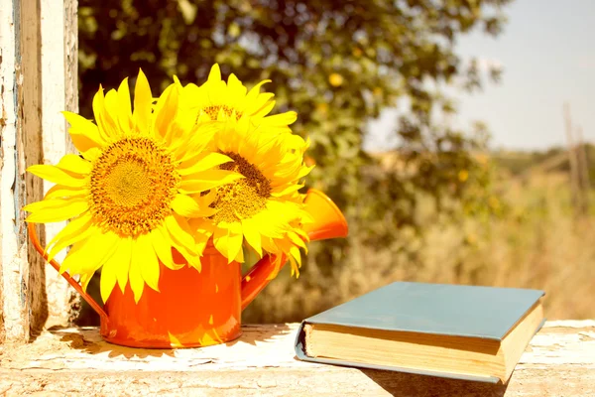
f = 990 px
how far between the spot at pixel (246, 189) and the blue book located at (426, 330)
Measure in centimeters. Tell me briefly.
~19.5 cm
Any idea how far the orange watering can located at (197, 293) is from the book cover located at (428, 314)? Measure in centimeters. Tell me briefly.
About 21.1 cm apart.
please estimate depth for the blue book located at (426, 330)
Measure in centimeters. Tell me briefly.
83.3 cm from the camera.
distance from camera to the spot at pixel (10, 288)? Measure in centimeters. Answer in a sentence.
The spot at pixel (10, 288) sits about 90.0 cm away.
